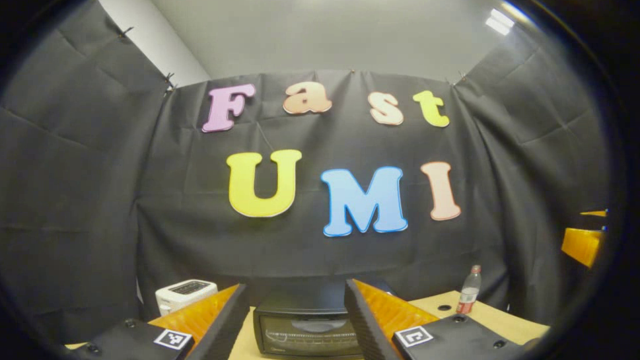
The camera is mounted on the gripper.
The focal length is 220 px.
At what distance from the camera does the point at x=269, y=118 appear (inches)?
The camera is 41.0 inches from the point at x=269, y=118.
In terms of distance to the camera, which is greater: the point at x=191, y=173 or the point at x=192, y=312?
That would be the point at x=191, y=173.
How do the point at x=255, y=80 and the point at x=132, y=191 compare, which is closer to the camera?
Should be the point at x=132, y=191.
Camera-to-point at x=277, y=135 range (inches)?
It's about 39.4 inches away.
